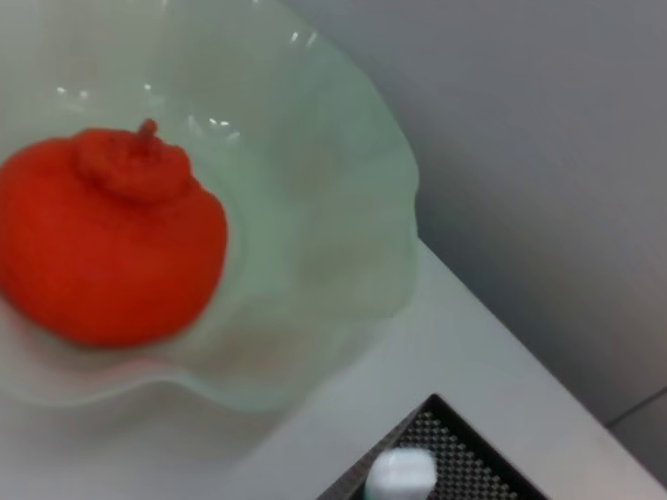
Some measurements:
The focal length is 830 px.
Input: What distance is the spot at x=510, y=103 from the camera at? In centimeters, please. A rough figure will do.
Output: 38 cm or so.
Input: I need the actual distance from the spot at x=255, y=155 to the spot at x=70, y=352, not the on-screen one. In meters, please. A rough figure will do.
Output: approx 0.13 m
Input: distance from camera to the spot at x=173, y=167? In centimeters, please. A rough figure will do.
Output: Around 30 cm.
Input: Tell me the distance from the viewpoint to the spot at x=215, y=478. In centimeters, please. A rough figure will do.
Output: 32 cm or so.
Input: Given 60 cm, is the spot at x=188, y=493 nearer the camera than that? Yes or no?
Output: Yes.
